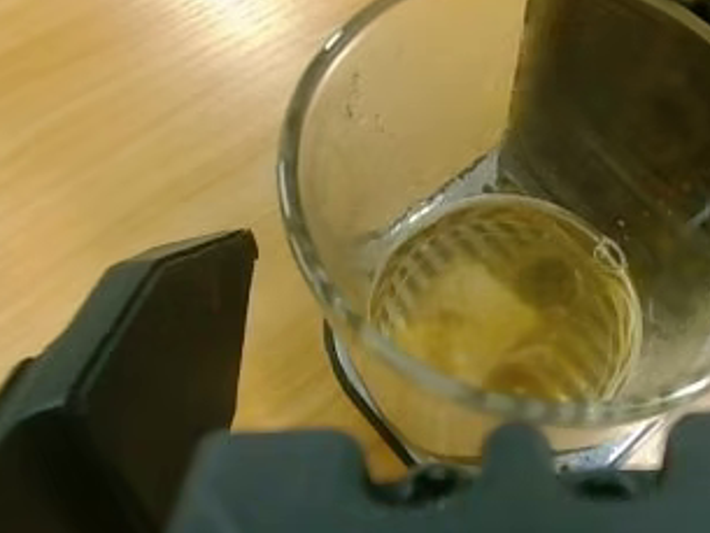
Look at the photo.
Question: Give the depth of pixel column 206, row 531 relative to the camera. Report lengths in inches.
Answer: 2.1

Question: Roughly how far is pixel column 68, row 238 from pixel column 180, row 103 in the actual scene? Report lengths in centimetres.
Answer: 5.3

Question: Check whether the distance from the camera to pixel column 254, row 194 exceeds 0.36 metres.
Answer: No.

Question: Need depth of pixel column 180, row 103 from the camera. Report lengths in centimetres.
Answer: 23.1

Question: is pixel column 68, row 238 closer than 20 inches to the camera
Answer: Yes.

